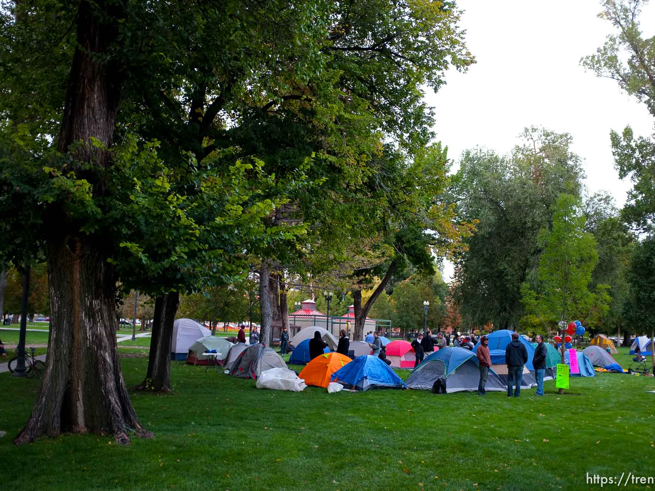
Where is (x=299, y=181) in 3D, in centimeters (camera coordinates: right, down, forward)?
(-46, -106, 924)

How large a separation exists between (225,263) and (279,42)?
13.4 feet

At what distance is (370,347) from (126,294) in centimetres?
1458

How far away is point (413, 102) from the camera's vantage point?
1369 centimetres

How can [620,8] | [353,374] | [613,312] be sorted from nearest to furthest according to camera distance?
1. [353,374]
2. [620,8]
3. [613,312]

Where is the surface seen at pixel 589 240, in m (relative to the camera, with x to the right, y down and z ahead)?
(12.02, -0.22, 25.69)

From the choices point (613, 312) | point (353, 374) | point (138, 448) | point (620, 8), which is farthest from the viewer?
point (613, 312)

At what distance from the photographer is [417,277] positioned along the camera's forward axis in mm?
50951

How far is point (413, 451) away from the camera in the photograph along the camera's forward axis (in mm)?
8113

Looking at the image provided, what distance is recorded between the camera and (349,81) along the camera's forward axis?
42.6 feet

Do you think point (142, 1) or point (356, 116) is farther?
point (356, 116)

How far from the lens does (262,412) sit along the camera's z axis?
11248 mm

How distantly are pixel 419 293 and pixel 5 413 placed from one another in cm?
5419

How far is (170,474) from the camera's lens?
263 inches

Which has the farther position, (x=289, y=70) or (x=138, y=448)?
(x=289, y=70)

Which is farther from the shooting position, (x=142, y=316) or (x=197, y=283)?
(x=142, y=316)

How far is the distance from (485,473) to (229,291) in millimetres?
29973

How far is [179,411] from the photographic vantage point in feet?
36.1

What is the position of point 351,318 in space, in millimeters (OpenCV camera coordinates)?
(2163, 6593, 50887)

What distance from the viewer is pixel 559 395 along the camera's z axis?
584 inches

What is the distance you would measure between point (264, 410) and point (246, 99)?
6969 millimetres

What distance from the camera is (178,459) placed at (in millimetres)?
7294

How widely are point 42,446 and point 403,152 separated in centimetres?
1096
